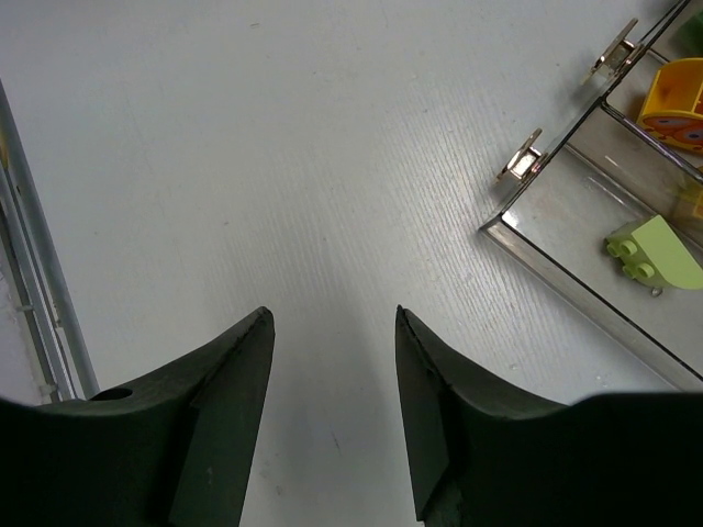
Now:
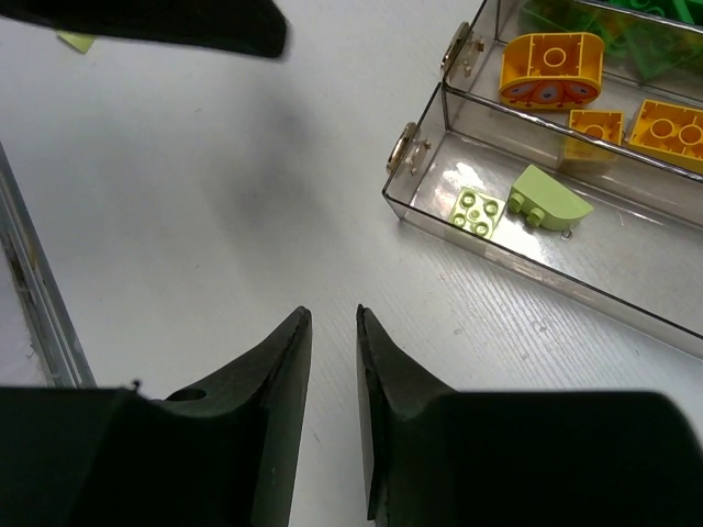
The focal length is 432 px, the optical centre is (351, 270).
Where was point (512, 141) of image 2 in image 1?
[628, 173]
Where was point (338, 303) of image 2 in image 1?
[390, 306]
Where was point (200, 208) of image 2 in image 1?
[240, 152]
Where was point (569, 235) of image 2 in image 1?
[659, 293]
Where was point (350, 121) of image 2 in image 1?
[447, 95]
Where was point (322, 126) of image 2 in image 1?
[411, 92]
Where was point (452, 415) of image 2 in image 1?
on the gripper
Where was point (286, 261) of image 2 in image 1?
[336, 244]
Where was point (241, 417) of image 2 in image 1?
on the gripper
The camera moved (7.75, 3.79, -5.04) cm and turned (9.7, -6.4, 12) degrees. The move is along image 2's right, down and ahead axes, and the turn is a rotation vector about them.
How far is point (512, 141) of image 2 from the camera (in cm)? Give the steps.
Same point in image 1: (628, 173)
Lens distortion: small
With the camera's turn undone = (628, 173) rotated by (-9.7, 6.4, -12) degrees = (669, 180)
Disparity in x = 669 - 512 = 157 px
Pixels from centre = 669 - 351 = 318 px
Depth = (focal length * move right - pixels from centre * move ahead) / disparity = (432 * 7.75 - 318 * (-5.04)) / 157 = (3348 - (-1602.72)) / 157 = 4950.72 / 157 = 31.5 cm
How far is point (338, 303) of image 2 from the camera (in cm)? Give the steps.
Same point in image 1: (390, 306)
Lens distortion: small
With the camera's turn undone = (390, 306) rotated by (-9.7, 6.4, -12) degrees = (456, 368)
Disparity in x = 456 - 338 = 118 px
Pixels from centre = 456 - 351 = 105 px
Depth = (focal length * move right - pixels from centre * move ahead) / disparity = (432 * 7.75 - 105 * (-5.04)) / 118 = (3348 - (-529.2)) / 118 = 3877.2 / 118 = 32.9 cm
